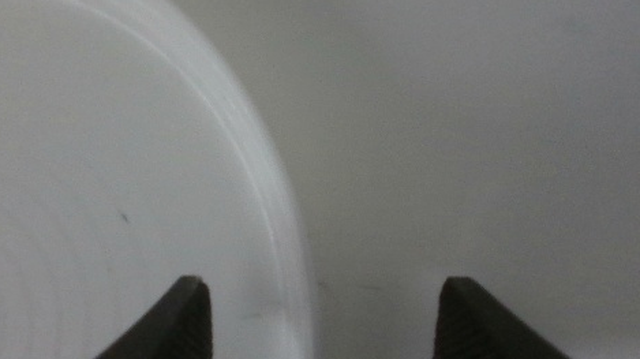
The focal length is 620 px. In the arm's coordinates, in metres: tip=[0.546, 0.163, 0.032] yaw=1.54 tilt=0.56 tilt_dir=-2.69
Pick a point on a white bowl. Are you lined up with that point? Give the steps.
White bowl: at (45, 183)
Spot straight below the gripper: (342, 311)
Gap right in the image: about -0.074 m
Gap up in the image: about 0.029 m
Image right, in the arm's axes = (cos(yaw), sin(yaw)) = (cos(1.54), sin(1.54)) = (0.031, 1.000)
Image up, in the arm's axes = (-sin(yaw), cos(yaw)) = (-1.000, 0.031)
Move = gap right * image right + gap up * image up = -0.074 * (0.031, 1.000) + 0.029 * (-1.000, 0.031) = (-0.031, -0.073) m
New position = tip + move = (0.546, 0.163) + (-0.031, -0.073) = (0.515, 0.090) m
Distance to move = sqrt((-0.031)^2 + (-0.073)^2) = 0.079 m
Lined up (within 0.02 m)? 0.079 >= 0.02, so no
